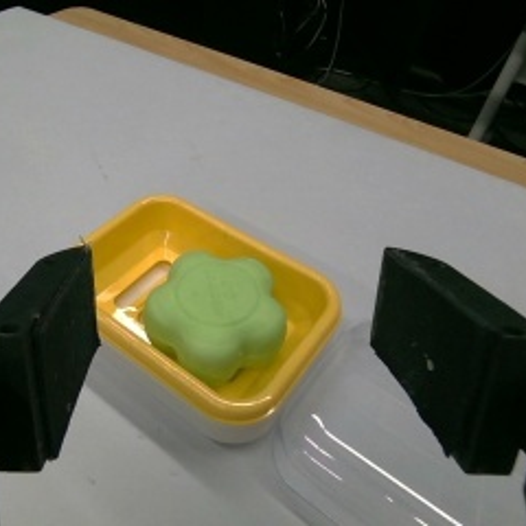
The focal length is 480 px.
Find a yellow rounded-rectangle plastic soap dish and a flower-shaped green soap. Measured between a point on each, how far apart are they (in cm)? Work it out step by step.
Yellow rounded-rectangle plastic soap dish: pixel (161, 229), depth ≈ 28.4 cm
Flower-shaped green soap: pixel (213, 312), depth ≈ 20.8 cm
Gap across the image ≈ 5.0 cm
Depth gap = 28.4 - 20.8 = 7.6 cm
Total distance = sqrt(gap across the image^2 + depth gap^2) = sqrt(5.0^2 + 7.6^2) = 9.1 cm
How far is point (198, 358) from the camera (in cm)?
20.1
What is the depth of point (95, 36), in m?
0.520
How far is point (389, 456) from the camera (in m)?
0.210
